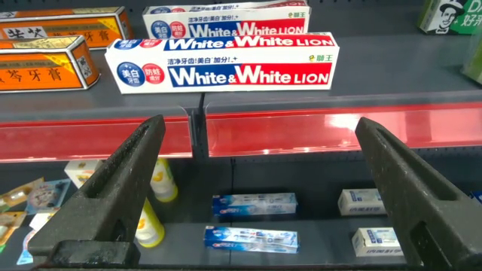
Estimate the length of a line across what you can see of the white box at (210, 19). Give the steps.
Physical size: about 20.6 cm
Edges: (145, 22), (309, 16)
Size in pixels = sqrt((309 - 145)^2 + (22 - 16)^2) = 164 px
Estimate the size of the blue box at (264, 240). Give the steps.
Physical size: about 20.3 cm
Edges: (204, 237), (298, 243)
Size in pixels = sqrt((298 - 204)^2 + (243 - 237)^2) = 94 px
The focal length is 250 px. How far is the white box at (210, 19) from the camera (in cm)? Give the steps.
Depth = focal length * physical size / size in pixels = 250 * 20.6 / 164 = 31.4 cm
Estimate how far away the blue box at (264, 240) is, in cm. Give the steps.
Depth = focal length * physical size / size in pixels = 250 * 20.3 / 94 = 54.0 cm
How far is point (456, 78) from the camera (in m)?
0.249
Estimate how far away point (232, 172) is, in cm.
68.9
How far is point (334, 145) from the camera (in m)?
0.233
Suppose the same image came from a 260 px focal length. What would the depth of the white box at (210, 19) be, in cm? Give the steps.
Depth = focal length * physical size / size in pixels = 260 * 20.6 / 164 = 32.7 cm
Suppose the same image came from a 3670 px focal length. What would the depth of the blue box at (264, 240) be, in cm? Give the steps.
Depth = focal length * physical size / size in pixels = 3670 * 20.3 / 94 = 792.6 cm
